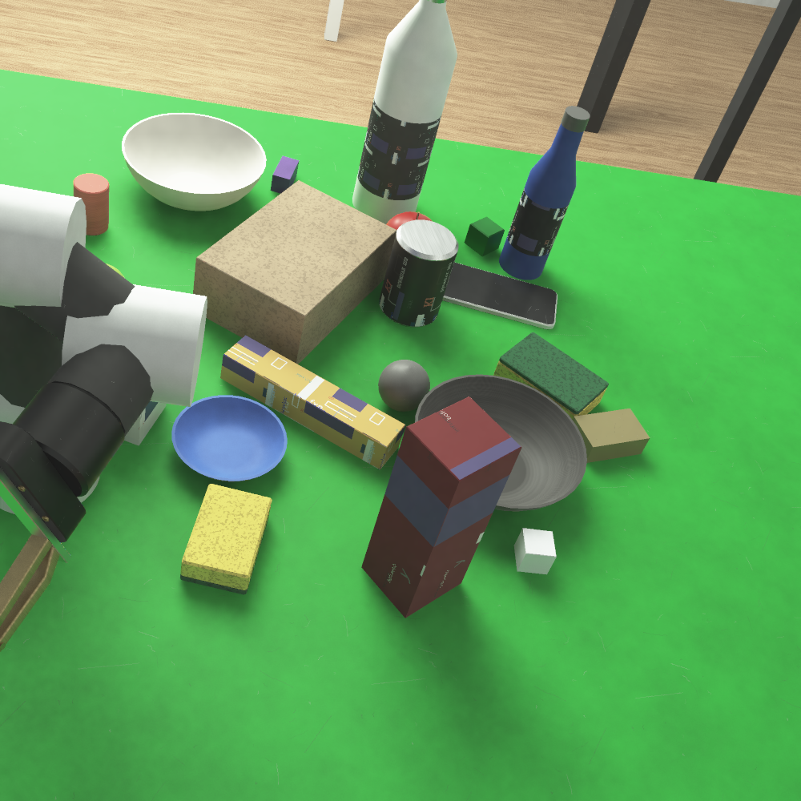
camera depth of the bowl at (229,438): 3.4 feet
the phone at (501,296) or the point at (389,583) in front: the point at (389,583)
the bowl at (229,438)–the bottle at (545,201) distance: 1.6 feet
the bottle at (545,201) camera range: 4.1 feet
depth at the point at (344,42): 10.3 feet
the phone at (501,296) to the point at (336,2) straight line: 6.7 feet
